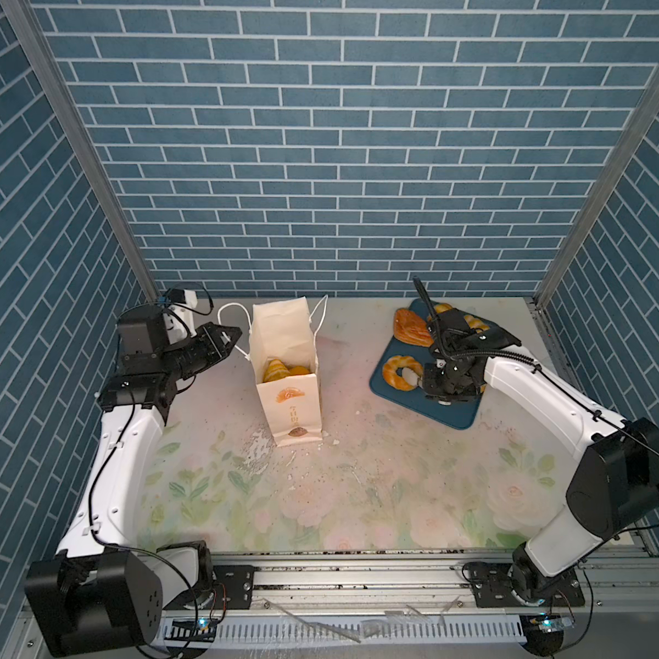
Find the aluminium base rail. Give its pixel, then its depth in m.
(264, 606), 0.735 m
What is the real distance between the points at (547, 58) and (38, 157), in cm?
101.7
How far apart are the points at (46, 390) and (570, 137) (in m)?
1.241
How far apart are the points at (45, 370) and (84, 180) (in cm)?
45.7
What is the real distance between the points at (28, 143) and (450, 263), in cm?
102.1
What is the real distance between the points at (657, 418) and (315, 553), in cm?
75.2
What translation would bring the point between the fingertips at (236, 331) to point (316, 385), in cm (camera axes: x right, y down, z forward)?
15.2, 10.2, -0.6
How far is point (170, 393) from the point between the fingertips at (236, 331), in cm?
22.3
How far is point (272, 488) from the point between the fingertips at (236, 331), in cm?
36.1
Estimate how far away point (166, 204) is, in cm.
103.8
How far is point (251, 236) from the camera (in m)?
1.116
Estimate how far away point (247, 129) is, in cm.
89.4
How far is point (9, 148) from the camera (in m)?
0.721
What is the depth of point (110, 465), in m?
0.459
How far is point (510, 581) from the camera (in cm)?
74.2
